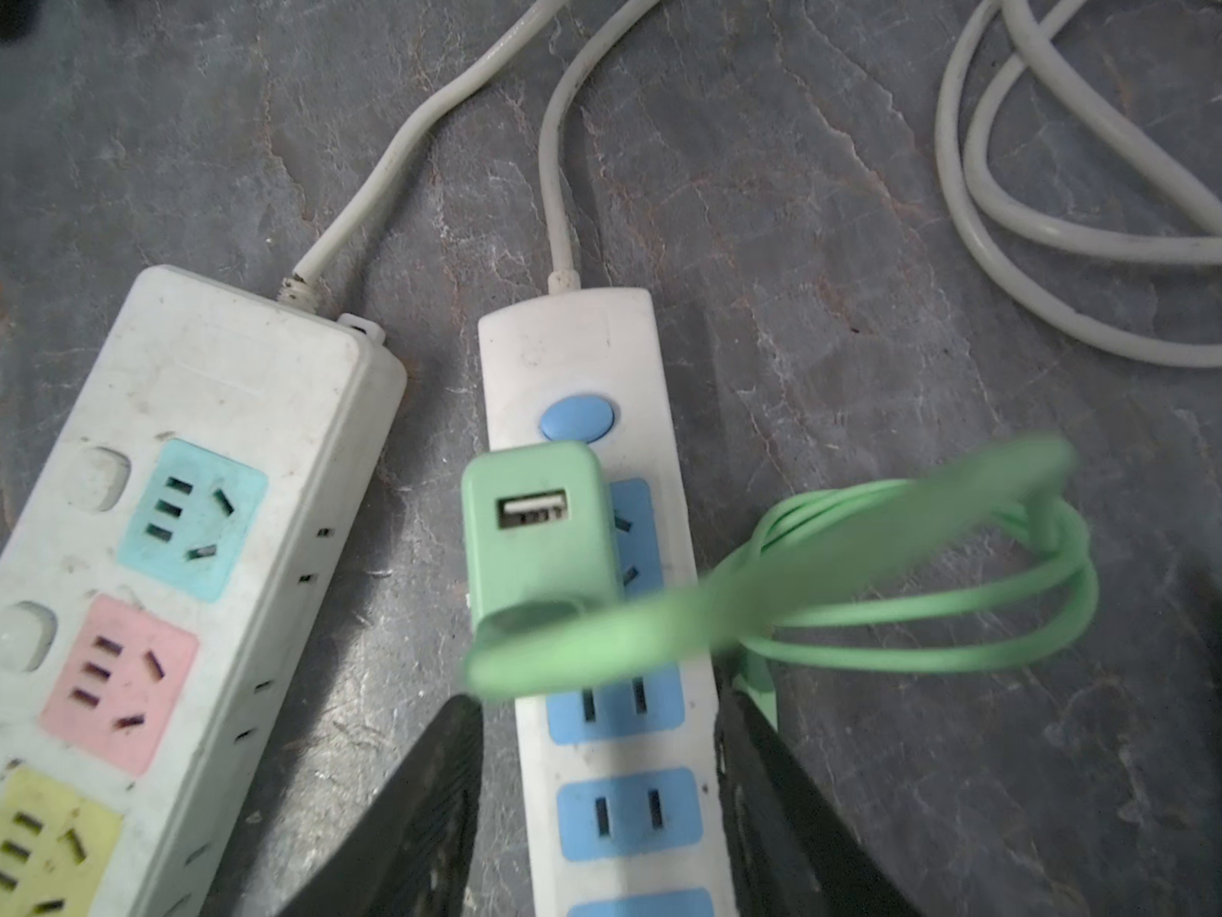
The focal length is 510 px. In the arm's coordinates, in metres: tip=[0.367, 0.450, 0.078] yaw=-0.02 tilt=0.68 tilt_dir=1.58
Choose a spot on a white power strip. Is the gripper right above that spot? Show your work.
White power strip: pixel (70, 781)
Where the gripper would land: (598, 686)
Error right in the image ≈ -0.134 m
Error up in the image ≈ -0.022 m
Image right, in the arm's axes = (cos(yaw), sin(yaw)) = (cos(-0.02), sin(-0.02)) = (1.000, -0.020)
Image up, in the arm's axes = (-sin(yaw), cos(yaw)) = (0.020, 1.000)
Move = error right * image right + error up * image up = -0.134 * (1.000, -0.020) + (-0.022) * (0.020, 1.000) = (-0.134, -0.019) m
Goal = tip + move = (0.367, 0.450) + (-0.134, -0.019) = (0.233, 0.431) m
Distance to move = sqrt((-0.134)^2 + (-0.019)^2) = 0.135 m
Lined up (within 0.02 m)? 0.135 >= 0.02, so no
